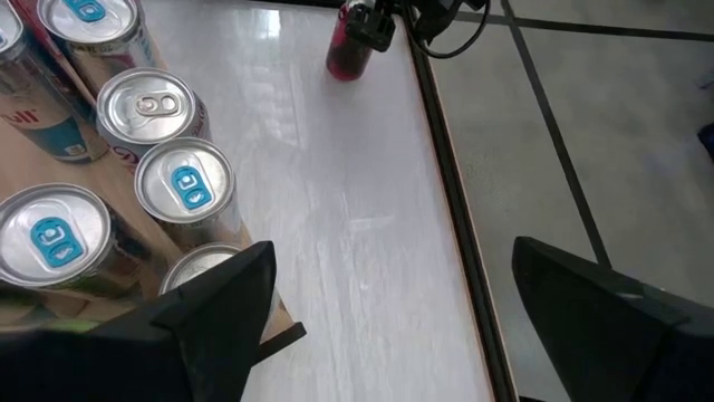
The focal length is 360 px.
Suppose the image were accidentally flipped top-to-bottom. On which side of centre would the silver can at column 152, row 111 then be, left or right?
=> left
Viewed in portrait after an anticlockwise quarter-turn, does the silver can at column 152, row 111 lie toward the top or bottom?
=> bottom
